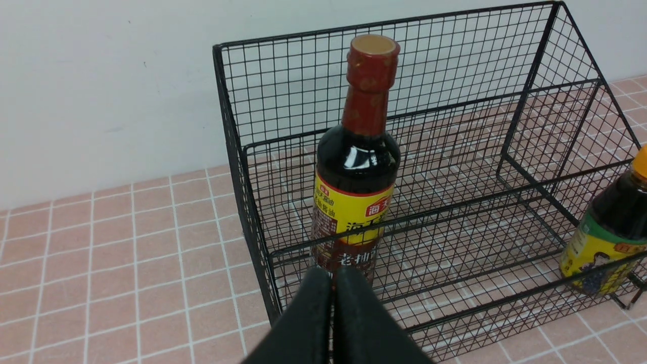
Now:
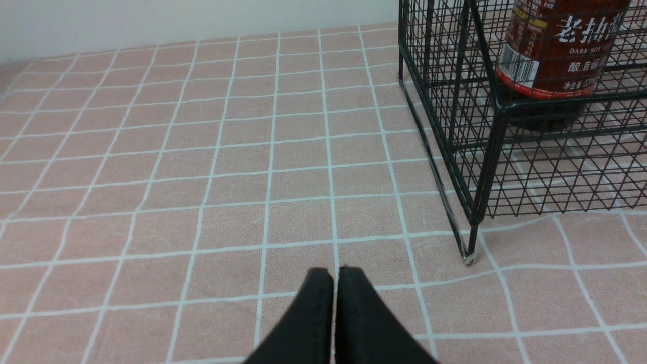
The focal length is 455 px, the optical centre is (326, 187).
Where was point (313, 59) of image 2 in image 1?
[167, 215]
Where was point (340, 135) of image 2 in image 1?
[198, 305]
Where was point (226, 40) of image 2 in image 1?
[80, 197]
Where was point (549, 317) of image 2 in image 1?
out of view
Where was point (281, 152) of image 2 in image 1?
[147, 333]
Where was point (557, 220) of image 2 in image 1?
out of view
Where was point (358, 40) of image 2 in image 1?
[207, 188]
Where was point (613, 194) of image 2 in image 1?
hidden
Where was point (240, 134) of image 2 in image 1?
[107, 318]
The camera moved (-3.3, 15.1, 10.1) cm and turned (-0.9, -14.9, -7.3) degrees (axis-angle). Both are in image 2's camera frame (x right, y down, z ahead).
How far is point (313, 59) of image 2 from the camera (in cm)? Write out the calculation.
Same point in image 1: (167, 215)
Lens distortion: small
With the camera's turn undone = (167, 215) rotated by (0.9, 14.9, 7.3) degrees = (289, 194)
Disparity in y = 194 - 59 = 135 px
Pixels from centre = 194 - 187 = 7 px
Depth = (focal length * move down - pixels from centre * move ahead) / disparity = (455 * 15.1 - 7 * 10.1) / 135 = (6870.5 - 70.7) / 135 = 6799.8 / 135 = 50.4 cm
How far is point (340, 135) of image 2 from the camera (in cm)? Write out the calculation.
Same point in image 1: (198, 305)
Lens distortion: small
With the camera's turn undone = (198, 305) rotated by (0.9, 14.9, 7.3) degrees = (307, 284)
Disparity in y = 284 - 135 = 149 px
Pixels from centre = 284 - 187 = 97 px
Depth = (focal length * move down - pixels from centre * move ahead) / disparity = (455 * 15.1 - 97 * 10.1) / 149 = (6870.5 - 979.7) / 149 = 5890.8 / 149 = 39.5 cm
